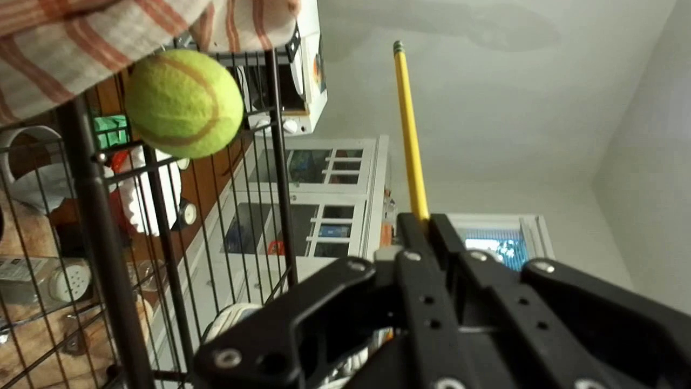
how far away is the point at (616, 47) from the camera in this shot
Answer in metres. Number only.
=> 2.26
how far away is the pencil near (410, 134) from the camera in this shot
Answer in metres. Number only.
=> 0.20
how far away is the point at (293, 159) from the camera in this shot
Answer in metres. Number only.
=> 2.65
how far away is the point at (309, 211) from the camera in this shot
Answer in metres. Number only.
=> 2.26
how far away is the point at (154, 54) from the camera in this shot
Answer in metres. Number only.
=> 0.21
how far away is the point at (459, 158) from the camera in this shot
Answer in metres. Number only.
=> 2.87
